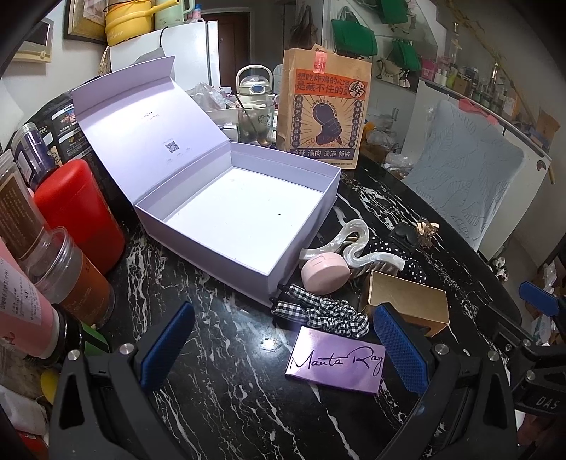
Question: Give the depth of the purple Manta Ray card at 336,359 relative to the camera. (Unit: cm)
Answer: About 17.2 cm from the camera.

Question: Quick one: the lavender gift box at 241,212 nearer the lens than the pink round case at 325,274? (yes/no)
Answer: no

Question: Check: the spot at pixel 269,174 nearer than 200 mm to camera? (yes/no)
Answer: no

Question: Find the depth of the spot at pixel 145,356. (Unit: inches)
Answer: It's roughly 2.4 in from the lens.

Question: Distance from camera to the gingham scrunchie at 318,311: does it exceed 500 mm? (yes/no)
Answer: no

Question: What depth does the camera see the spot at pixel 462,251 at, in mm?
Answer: About 281 mm.

